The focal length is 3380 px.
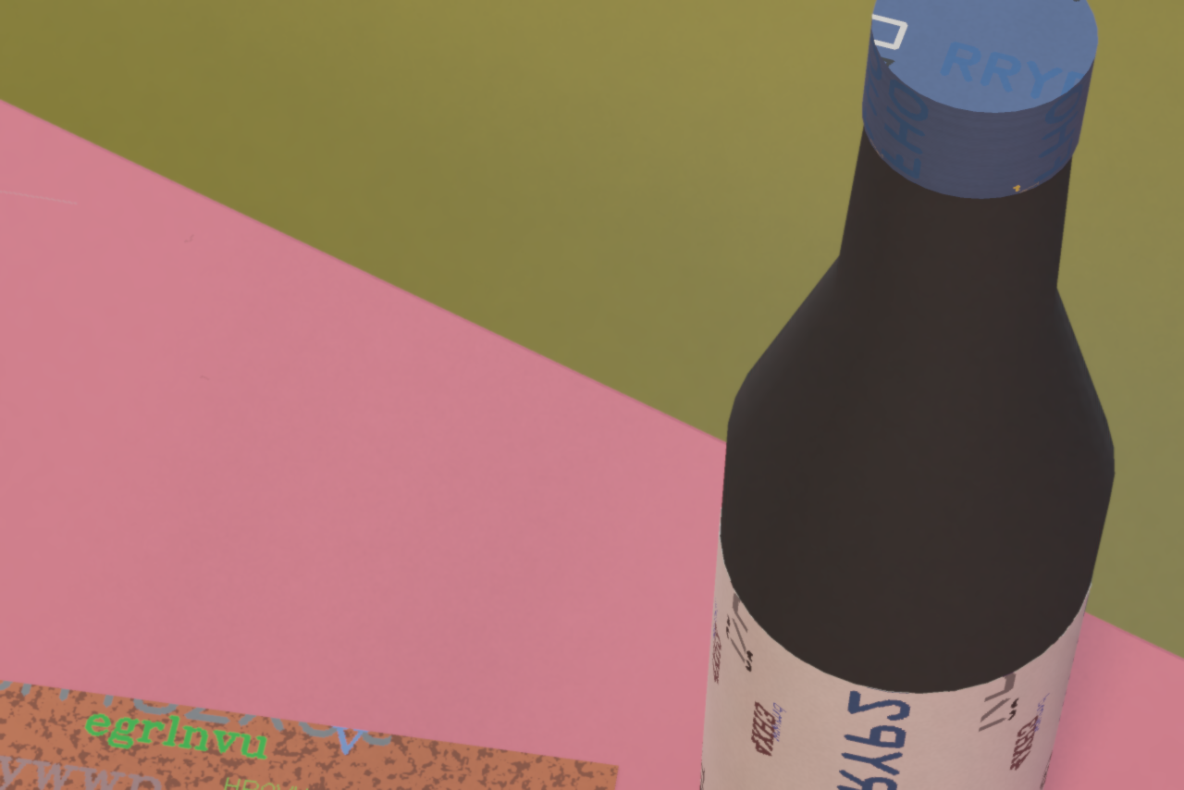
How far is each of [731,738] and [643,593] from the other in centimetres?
11.1

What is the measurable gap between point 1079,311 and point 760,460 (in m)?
1.041

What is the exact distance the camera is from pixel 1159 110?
1.607 meters

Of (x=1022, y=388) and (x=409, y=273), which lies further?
(x=409, y=273)

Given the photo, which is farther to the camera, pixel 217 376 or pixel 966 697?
pixel 217 376

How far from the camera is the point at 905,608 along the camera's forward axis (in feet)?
1.651

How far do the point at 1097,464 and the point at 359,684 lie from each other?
196 mm

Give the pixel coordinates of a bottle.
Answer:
(920,438)

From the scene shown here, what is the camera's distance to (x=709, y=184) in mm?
1574

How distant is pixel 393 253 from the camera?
5.071 ft

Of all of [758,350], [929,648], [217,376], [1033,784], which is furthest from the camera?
[758,350]

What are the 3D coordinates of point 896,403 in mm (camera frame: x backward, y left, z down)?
(-485, -44, 1)

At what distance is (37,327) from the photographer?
0.710 metres

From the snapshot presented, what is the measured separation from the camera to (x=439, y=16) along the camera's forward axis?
1.638 meters

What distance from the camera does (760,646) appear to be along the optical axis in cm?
53.2

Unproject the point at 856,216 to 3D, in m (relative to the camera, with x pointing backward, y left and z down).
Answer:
(-0.473, -0.037, -0.025)

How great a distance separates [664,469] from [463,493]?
0.136ft

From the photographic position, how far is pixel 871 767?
53.9 centimetres
